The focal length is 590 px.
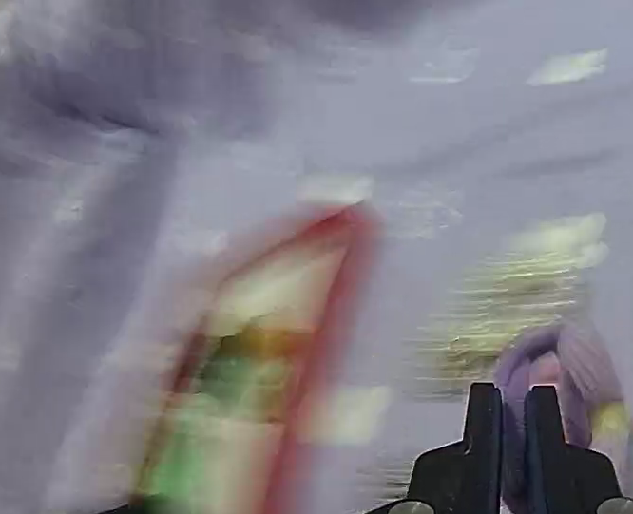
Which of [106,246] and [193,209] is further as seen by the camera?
[106,246]

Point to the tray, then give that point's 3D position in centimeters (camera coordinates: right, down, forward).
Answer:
(351,281), at (2.5, 1.7, 41.5)

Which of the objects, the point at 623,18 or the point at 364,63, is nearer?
the point at 623,18

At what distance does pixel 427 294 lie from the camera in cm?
33.7

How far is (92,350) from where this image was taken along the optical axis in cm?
79.2

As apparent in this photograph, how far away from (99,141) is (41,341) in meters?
0.35

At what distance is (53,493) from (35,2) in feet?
2.72

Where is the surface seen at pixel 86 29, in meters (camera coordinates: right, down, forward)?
(-0.398, -0.349, 0.851)

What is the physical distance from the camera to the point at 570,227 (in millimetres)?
274

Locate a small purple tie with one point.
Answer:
(569, 357)

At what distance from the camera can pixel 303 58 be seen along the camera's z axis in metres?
0.63

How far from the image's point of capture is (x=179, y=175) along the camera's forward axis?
857mm

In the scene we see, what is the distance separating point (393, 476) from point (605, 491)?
0.19 meters

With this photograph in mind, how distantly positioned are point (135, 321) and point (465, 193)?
1.629ft

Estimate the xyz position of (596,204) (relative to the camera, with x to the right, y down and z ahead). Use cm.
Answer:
(13.9, -2.7, 26.8)

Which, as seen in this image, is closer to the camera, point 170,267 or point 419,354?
point 419,354

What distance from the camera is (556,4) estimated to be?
1.303 ft

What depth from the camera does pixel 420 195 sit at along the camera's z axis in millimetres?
417

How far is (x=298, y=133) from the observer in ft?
2.03
